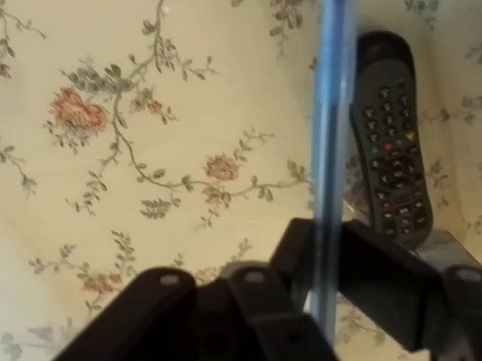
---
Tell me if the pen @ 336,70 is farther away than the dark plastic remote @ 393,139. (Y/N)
N.
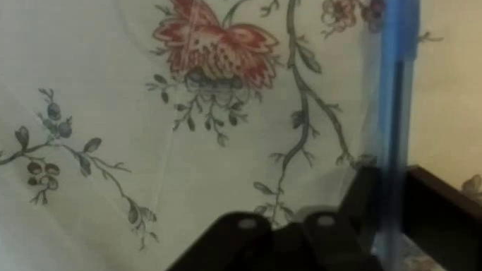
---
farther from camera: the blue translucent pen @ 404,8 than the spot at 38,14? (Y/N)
N.
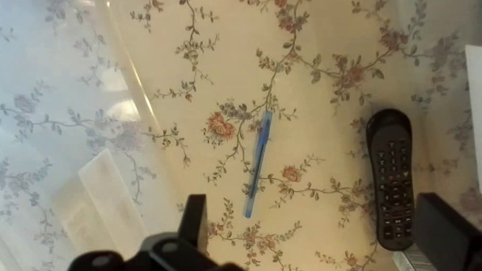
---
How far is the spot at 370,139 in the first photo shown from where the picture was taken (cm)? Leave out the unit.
40.2
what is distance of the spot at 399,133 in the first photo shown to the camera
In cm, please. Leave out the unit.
40.7
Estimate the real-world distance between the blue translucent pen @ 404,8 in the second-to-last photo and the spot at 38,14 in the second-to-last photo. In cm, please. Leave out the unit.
11.0
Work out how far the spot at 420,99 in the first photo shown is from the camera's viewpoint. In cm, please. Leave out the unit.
42.6
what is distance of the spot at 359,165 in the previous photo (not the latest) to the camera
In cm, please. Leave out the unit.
16.4
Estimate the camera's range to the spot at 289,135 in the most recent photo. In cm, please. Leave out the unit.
49.0
